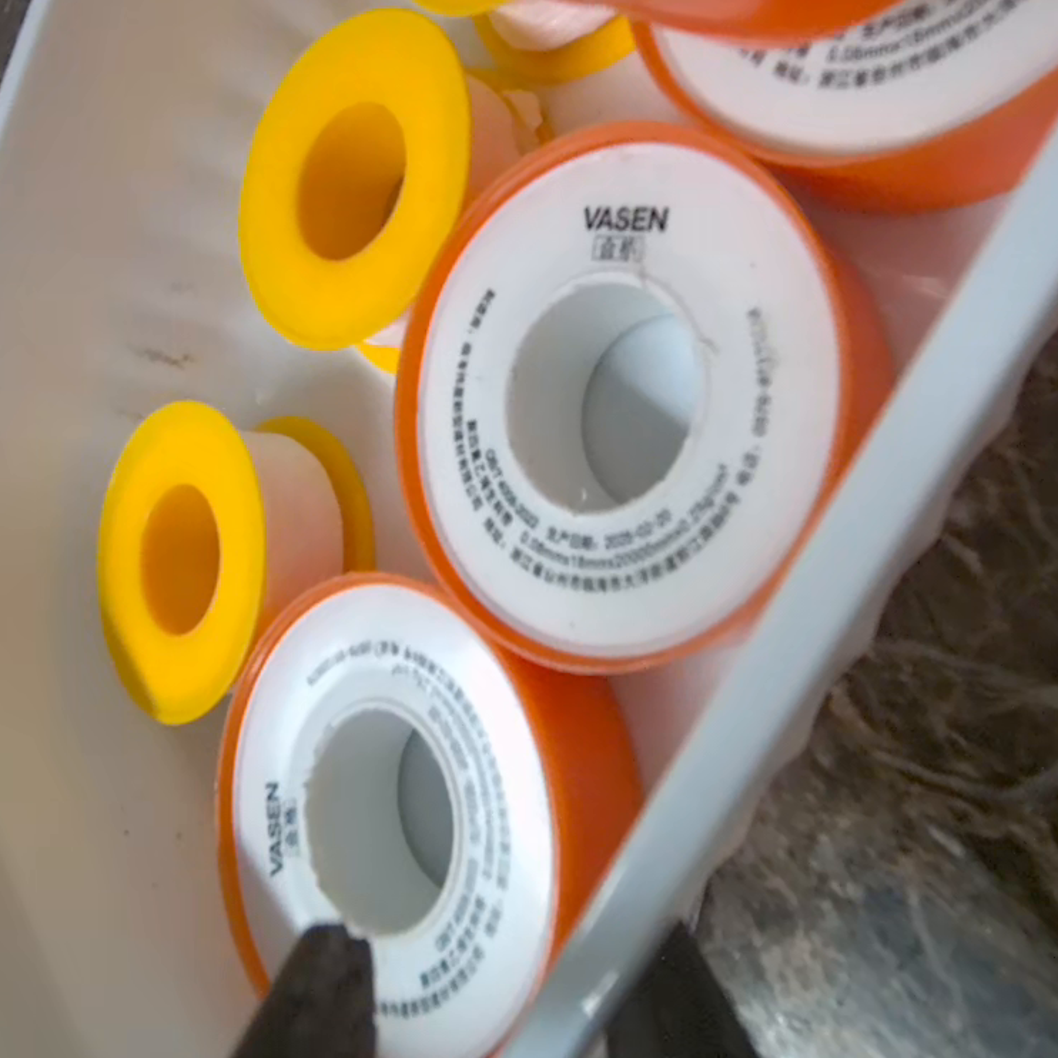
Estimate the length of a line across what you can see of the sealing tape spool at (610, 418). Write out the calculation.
Actual size: about 7.0 cm
Edges: (485, 625), (761, 170)
Apparent size = sqrt((761 - 485)^2 + (625 - 170)^2) = 532 px
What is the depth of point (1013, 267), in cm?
6.9
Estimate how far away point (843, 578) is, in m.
0.073
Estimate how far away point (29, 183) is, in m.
0.175
